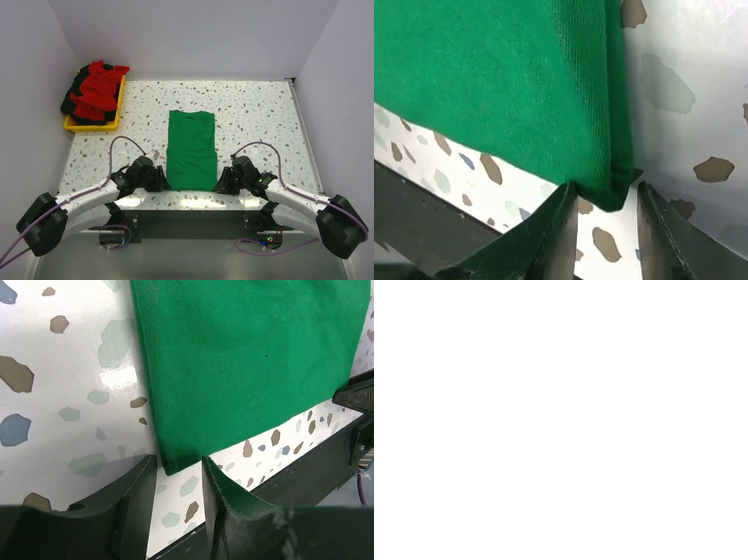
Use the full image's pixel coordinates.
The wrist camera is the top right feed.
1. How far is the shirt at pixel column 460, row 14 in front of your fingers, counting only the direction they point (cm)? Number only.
4.3
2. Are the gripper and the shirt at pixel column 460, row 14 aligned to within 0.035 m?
no
